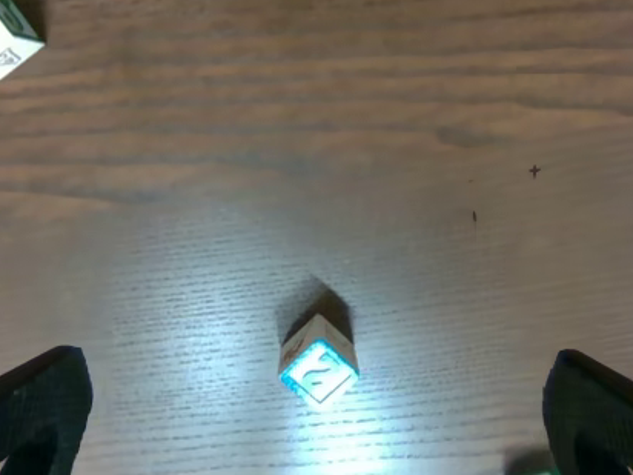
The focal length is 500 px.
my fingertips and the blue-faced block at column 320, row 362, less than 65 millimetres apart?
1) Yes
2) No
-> 2
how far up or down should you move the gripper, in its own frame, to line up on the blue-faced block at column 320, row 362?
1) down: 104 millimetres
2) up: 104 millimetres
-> 1
